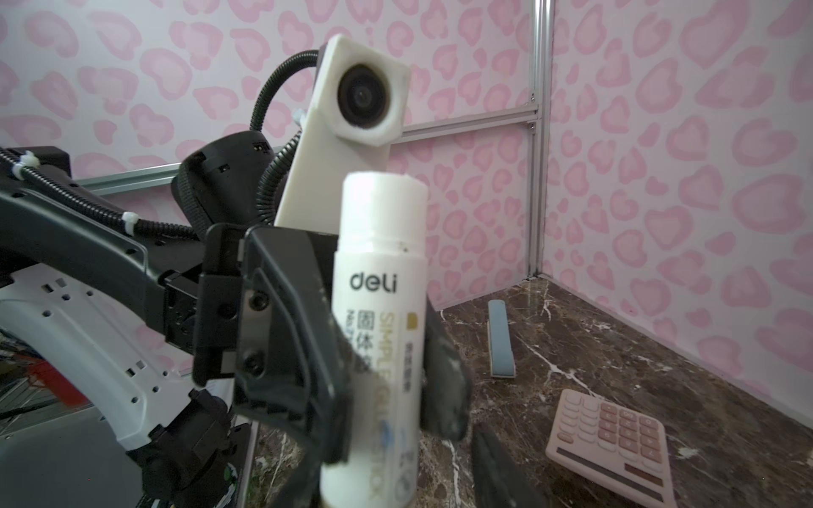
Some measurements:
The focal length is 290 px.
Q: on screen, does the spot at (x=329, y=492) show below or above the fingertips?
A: below
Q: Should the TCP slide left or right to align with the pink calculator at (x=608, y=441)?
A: right
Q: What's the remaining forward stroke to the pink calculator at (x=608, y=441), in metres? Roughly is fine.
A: 0.16 m
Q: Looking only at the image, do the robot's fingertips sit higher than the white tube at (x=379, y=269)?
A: no
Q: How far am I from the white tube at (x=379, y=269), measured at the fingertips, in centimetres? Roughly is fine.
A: 6 cm
